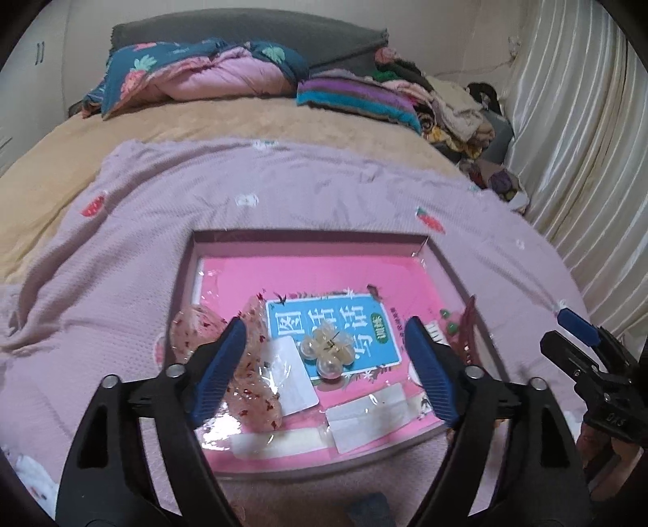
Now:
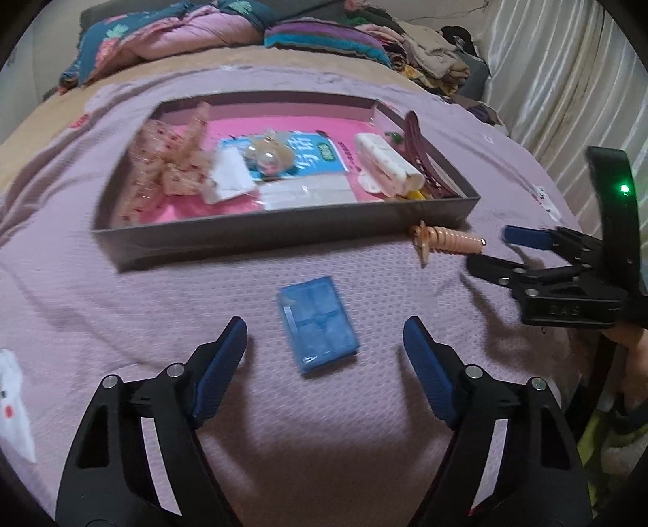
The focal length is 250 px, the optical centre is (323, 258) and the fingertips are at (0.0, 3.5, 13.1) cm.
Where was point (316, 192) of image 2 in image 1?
[376, 414]
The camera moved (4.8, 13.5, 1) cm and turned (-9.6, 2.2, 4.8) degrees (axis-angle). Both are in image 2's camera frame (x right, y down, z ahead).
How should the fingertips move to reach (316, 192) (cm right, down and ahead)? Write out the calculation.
Same point in image 1: (376, 414)
Lens distortion: too large to triangulate
Depth by eye ≈ 17.4 cm
Right of the camera = (x − centre x) × depth ÷ focal length = (316 − 323) × 17.4 ÷ 250 = -0.5 cm
Down from the camera = (y − centre y) × depth ÷ focal length = (192 − 258) × 17.4 ÷ 250 = -4.6 cm
From the fingertips = (right, down, depth) − fingertips = (-0.5, -4.6, 17.4) − (0.0, 3.5, 13.1) = (-0.5, -8.1, 4.3) cm
If I closed now, would that point be between the fingertips? no
